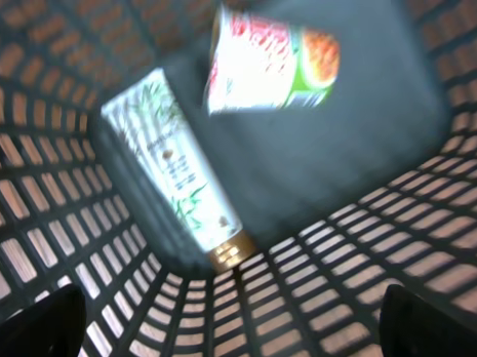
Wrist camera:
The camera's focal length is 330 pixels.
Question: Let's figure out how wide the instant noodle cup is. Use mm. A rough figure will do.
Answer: 75

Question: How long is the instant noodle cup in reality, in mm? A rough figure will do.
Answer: 115

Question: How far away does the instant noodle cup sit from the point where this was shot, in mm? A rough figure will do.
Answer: 280

